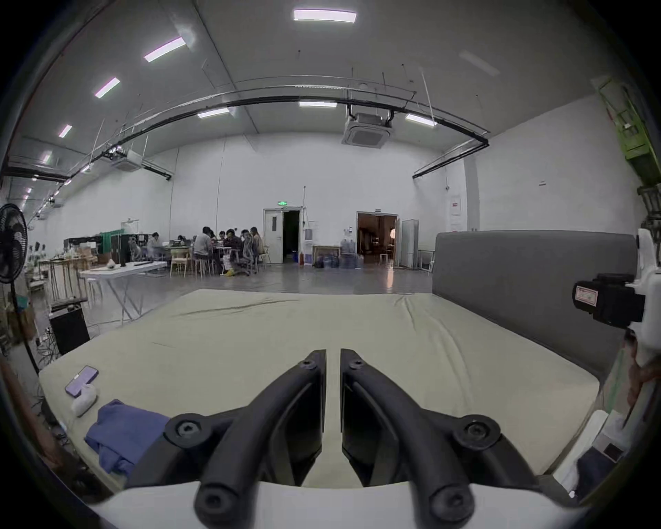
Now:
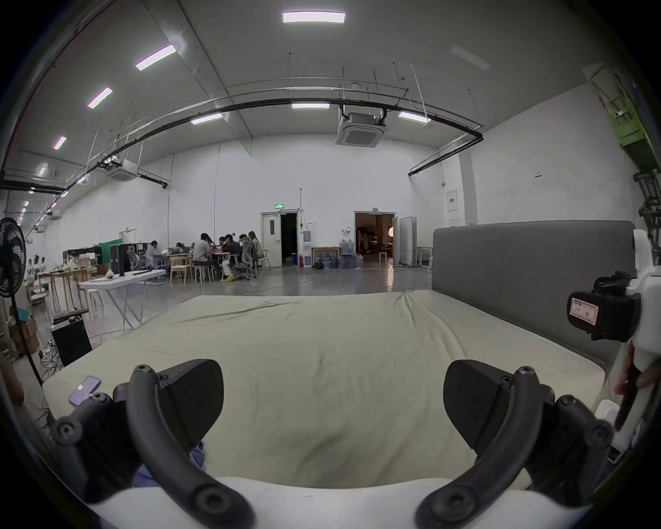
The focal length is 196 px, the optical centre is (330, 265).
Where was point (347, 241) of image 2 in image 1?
[348, 241]
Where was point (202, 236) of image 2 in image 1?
[204, 229]
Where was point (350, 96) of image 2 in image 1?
[358, 96]
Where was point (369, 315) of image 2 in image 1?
[370, 316]
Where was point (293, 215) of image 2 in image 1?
[296, 212]
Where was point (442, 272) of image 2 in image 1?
[443, 277]
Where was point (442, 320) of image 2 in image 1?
[441, 324]
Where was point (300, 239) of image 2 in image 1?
[302, 237]
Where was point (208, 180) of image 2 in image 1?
[212, 174]
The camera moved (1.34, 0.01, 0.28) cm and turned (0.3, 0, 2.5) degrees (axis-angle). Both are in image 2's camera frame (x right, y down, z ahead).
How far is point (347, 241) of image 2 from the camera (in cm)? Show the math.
Match in image 1: (348, 241)
Lens distortion: small
Without the rotation = (348, 241) rotated by (-0.3, 0, -2.5) degrees = (347, 241)
Parallax in x = 347 − 347 = 0 px, too small to triangulate
Depth by eye ≈ 704.6 cm
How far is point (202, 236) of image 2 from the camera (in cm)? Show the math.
Match in image 1: (204, 229)
Lens distortion: too large to triangulate
Depth by eye ≈ 436.3 cm
